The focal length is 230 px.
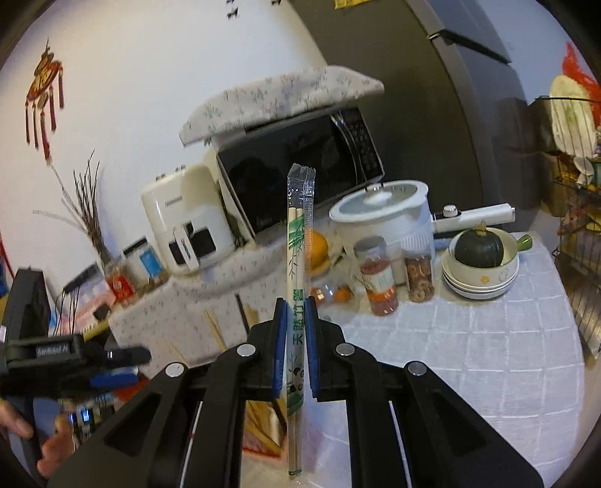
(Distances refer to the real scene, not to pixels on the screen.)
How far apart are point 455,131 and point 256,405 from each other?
2.591 ft

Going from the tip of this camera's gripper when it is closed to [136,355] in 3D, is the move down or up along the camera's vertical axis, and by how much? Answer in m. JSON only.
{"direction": "down", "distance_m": 0.051}

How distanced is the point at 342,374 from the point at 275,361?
0.024 m

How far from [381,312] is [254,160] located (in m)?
0.459

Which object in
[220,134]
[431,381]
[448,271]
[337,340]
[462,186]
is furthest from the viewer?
[462,186]

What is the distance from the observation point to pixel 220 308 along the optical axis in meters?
0.645

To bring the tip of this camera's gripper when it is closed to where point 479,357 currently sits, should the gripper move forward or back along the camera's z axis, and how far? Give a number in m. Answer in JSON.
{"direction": "forward", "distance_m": 0.102}

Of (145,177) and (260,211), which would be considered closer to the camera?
(260,211)

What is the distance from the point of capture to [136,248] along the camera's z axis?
0.579 metres

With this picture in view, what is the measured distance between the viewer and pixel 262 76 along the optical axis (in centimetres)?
76.6

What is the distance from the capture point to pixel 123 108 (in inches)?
24.31

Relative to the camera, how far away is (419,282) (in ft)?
1.259

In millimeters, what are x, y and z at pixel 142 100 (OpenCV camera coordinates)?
(-627, -606, 641)

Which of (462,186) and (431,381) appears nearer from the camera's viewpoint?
(431,381)

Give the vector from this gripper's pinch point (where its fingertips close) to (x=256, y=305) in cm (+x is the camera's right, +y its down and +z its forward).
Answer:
(-12.1, 13.5, 54.4)

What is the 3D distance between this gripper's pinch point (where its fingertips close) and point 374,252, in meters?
0.275

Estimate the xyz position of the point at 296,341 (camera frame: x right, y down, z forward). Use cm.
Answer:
(0.0, 4.4, 10.4)

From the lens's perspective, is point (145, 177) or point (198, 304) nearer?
point (198, 304)

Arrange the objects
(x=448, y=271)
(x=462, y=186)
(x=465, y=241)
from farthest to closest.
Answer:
(x=462, y=186), (x=448, y=271), (x=465, y=241)

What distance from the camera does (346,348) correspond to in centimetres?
7.9

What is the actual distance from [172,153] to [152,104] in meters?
0.255

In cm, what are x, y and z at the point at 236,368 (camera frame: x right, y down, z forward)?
(-1.9, 3.8, 6.5)

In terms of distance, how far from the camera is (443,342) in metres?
0.294

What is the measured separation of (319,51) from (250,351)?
1.213 meters

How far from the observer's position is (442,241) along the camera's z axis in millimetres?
534

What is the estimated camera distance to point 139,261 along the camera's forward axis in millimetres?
583

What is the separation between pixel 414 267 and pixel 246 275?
0.442 m
